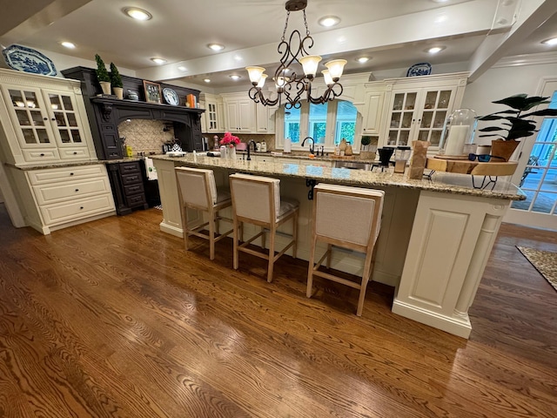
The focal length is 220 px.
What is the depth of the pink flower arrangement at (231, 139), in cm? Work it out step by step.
Edge pixels: (220, 141), (240, 141)
True size ≈ 24.7 cm
Size in pixels = 240 - 220 = 20 px
Distance from the camera = focal length · true size / size in pixels = 220 · 24.7 / 20 = 271.7 cm
